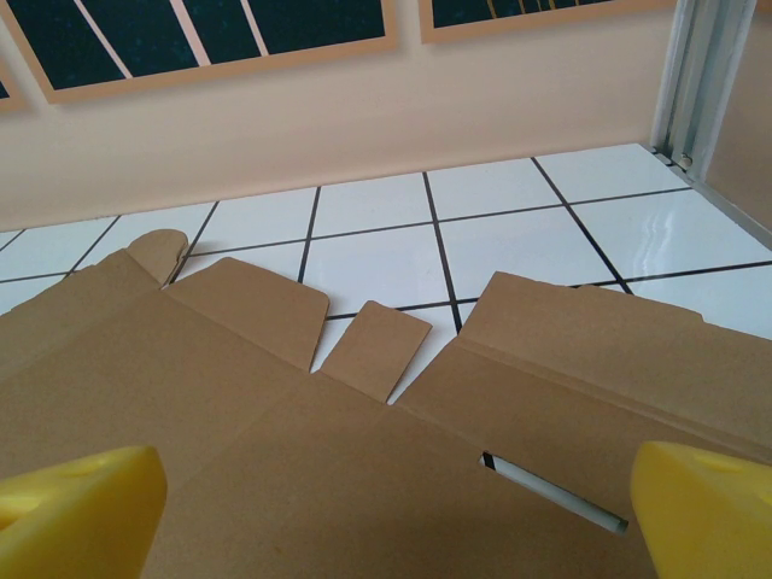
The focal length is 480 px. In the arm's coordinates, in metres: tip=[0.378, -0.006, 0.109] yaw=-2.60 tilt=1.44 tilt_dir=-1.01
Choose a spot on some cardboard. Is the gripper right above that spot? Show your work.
Cardboard: at (302, 477)
Where the gripper would land: below the picture
Gap right in the picture ≈ -0.053 m
Gap up in the picture ≈ 0.068 m
Picture right, in the arm's axes = (cos(yaw), sin(yaw)) = (cos(-2.60), sin(-2.60)) = (-0.857, -0.516)
Picture up, in the arm's axes = (-sin(yaw), cos(yaw)) = (0.516, -0.857)
Move = gap right × picture right + gap up × picture up = -0.053 × (-0.857, -0.516) + 0.068 × (0.516, -0.857) = (0.081, -0.031) m
Goal = tip + move = (0.378, -0.006) + (0.081, -0.031) = (0.459, -0.037) m
Distance to move = √(0.081² + (-0.031)²) = 0.087 m
Lined up (within 0.02 m)? 0.087 ≥ 0.02, so no
